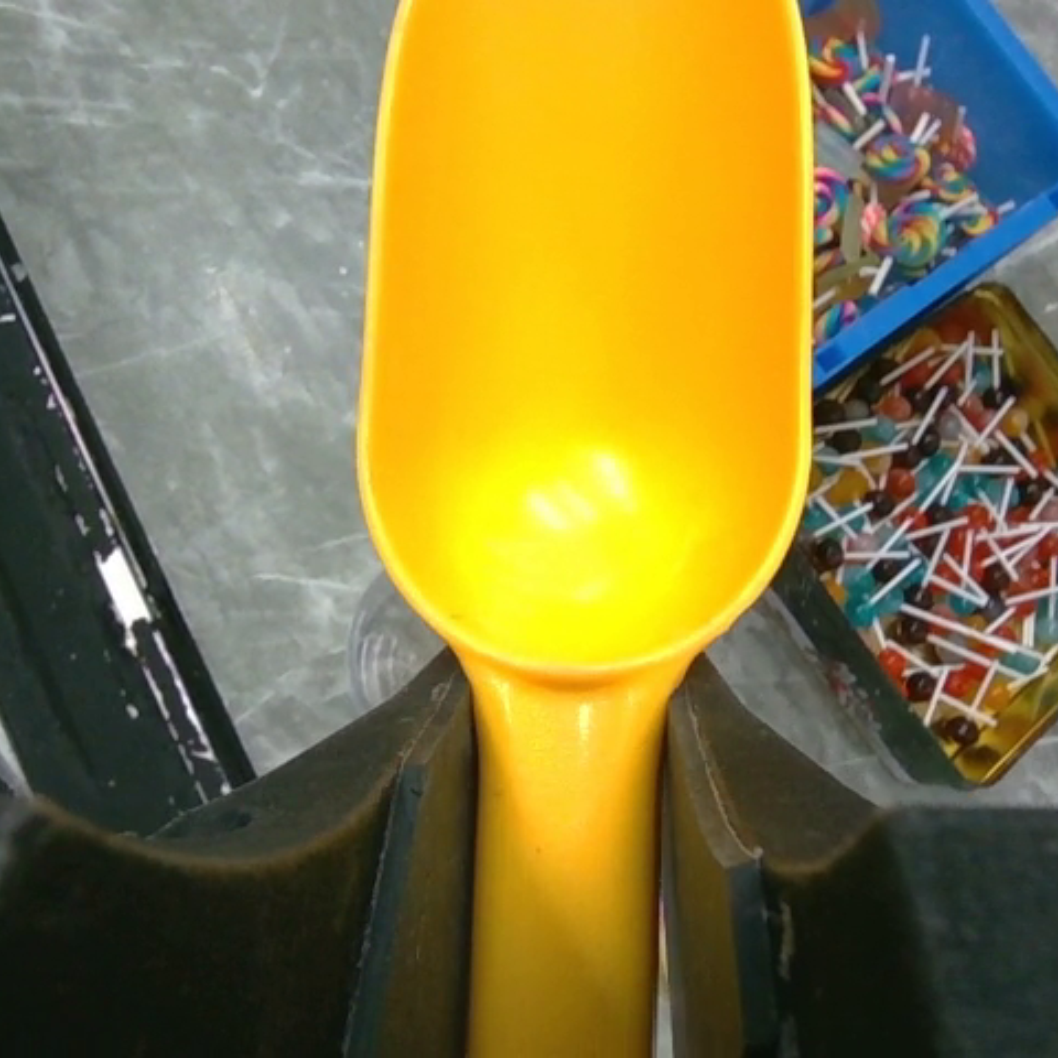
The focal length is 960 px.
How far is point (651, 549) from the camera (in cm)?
13.5
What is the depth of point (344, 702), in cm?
38.1
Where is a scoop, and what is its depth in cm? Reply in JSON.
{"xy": [587, 395], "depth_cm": 14.5}
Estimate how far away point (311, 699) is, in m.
0.378
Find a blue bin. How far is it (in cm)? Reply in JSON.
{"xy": [1041, 166], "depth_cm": 41.2}
